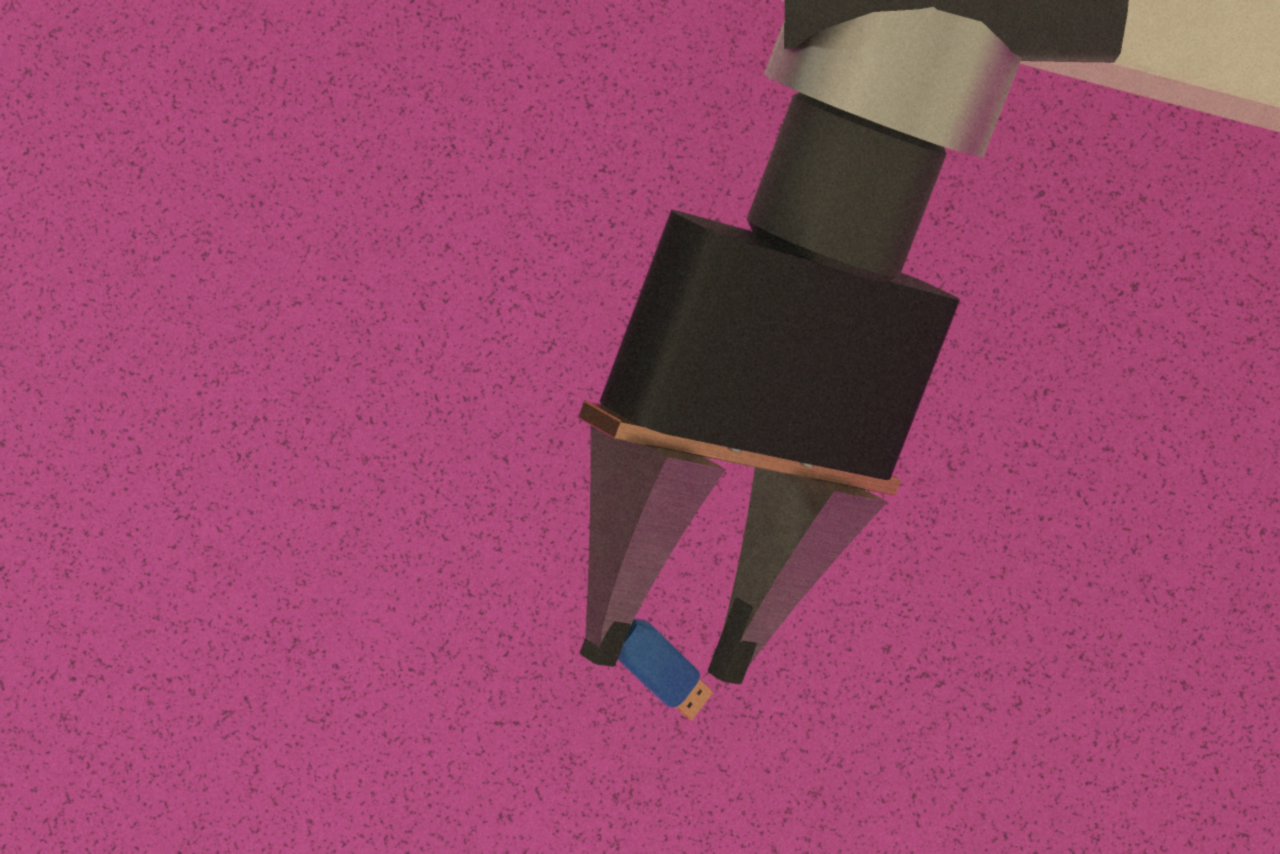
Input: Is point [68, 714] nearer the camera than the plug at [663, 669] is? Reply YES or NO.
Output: NO
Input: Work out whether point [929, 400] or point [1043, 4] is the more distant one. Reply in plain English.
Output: Looks like point [929, 400].
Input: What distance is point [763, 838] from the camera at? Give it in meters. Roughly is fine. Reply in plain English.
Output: Roughly 2.1 m from the viewpoint.
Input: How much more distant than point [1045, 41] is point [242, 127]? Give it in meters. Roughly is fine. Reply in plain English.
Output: 1.2 m, approximately.
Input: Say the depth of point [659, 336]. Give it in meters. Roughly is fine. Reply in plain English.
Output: Maybe 1.1 m.
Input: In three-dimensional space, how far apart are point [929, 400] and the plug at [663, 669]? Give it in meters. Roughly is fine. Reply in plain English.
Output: Best guess: 1.1 m.
